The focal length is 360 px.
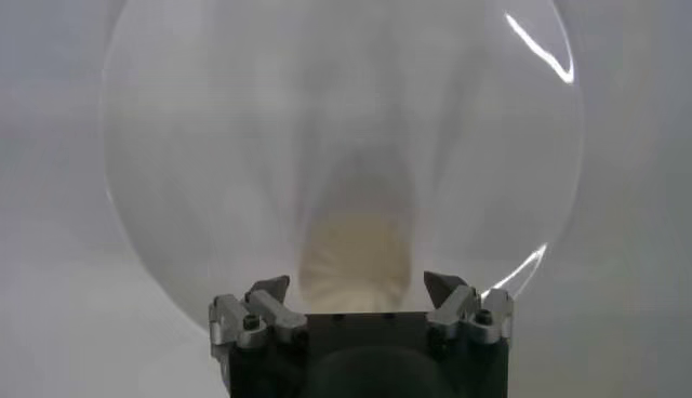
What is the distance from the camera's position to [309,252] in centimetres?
25.7

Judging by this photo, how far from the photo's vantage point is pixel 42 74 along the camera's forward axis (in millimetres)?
225

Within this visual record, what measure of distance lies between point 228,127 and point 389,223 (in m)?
0.13

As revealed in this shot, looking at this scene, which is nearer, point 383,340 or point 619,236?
point 383,340

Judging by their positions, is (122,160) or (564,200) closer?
(122,160)

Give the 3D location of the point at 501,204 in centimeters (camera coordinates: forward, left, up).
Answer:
(27.2, -11.7, 0.0)

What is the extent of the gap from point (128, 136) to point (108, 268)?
0.10 meters

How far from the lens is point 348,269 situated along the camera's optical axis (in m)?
0.26

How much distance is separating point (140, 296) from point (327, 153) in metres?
0.17

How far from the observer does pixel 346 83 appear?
0.25 meters

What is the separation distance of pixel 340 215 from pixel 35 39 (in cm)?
22.5

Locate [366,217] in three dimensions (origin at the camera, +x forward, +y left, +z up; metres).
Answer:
(0.261, -0.013, -0.009)

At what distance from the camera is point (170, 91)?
0.734 ft

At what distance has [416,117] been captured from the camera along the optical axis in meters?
0.26

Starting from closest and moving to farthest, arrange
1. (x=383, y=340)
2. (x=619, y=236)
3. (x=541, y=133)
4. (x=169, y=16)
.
(x=383, y=340), (x=169, y=16), (x=541, y=133), (x=619, y=236)

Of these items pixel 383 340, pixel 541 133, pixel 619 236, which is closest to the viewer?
pixel 383 340

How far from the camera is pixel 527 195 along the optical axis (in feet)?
0.89

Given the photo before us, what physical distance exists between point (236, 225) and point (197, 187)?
3.6 centimetres

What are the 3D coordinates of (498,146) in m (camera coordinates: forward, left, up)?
(0.266, -0.113, 0.044)

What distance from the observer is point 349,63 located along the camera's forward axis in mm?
246

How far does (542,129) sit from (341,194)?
0.512ft

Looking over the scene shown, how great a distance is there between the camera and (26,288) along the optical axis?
0.780 feet

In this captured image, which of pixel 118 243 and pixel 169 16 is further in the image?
pixel 118 243
